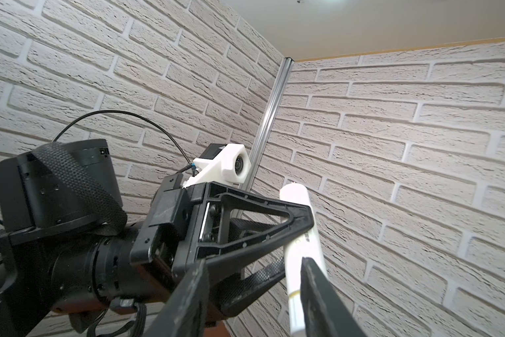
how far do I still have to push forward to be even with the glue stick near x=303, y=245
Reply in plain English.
Roughly 1.5 inches ahead of the tips.
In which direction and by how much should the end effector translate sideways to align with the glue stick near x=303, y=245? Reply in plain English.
From here, 1.2 inches right.
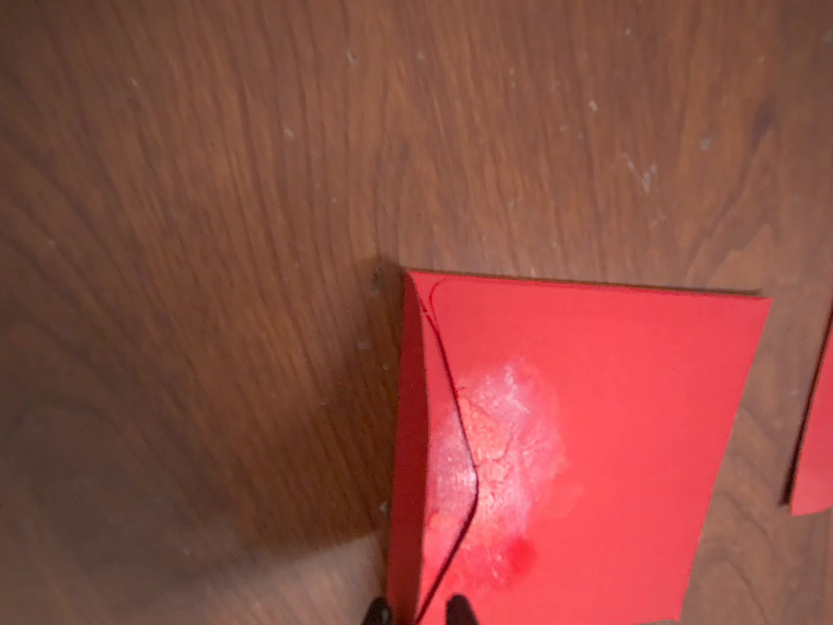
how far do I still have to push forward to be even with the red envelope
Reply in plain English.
Roughly 1.4 inches ahead of the tips.
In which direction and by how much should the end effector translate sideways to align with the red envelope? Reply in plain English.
From here, 2.0 inches right.
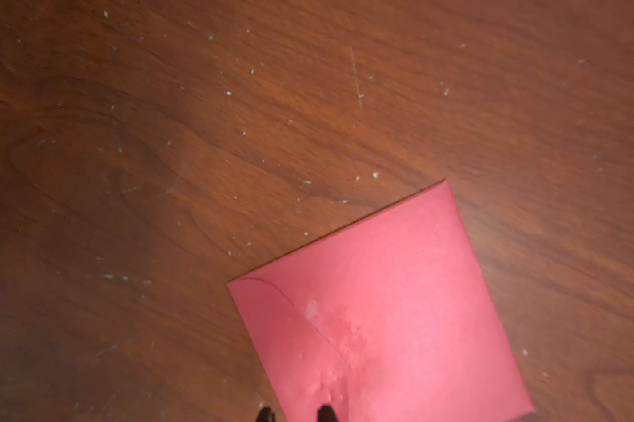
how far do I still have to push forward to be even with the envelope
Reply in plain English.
Roughly 1.8 inches ahead of the tips.
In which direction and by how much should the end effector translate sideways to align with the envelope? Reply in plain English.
From here, 1.5 inches right.
